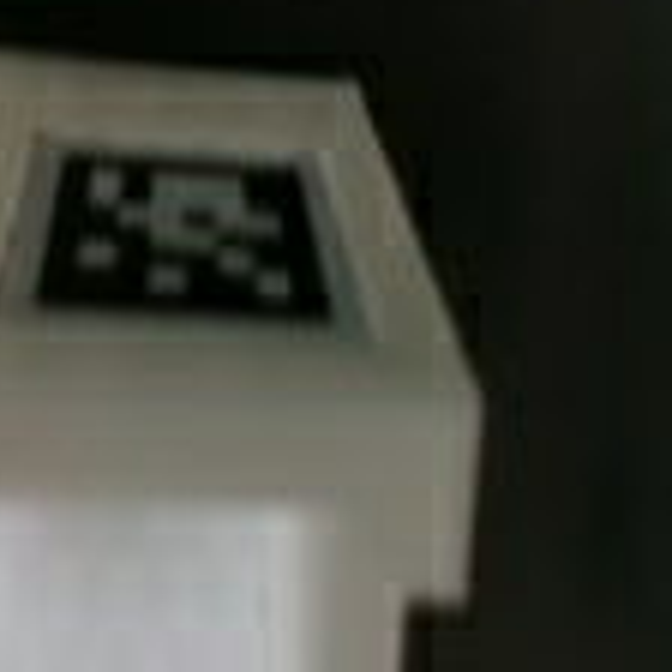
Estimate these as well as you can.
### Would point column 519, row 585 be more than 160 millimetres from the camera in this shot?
No

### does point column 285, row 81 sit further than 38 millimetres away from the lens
Yes

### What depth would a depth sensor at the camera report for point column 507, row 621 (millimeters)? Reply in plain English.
Depth: 112 millimetres.

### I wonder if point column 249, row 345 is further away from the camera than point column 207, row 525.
No

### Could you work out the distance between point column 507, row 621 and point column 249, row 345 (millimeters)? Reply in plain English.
~60 millimetres

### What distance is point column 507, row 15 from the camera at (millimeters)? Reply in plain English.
97 millimetres from the camera.

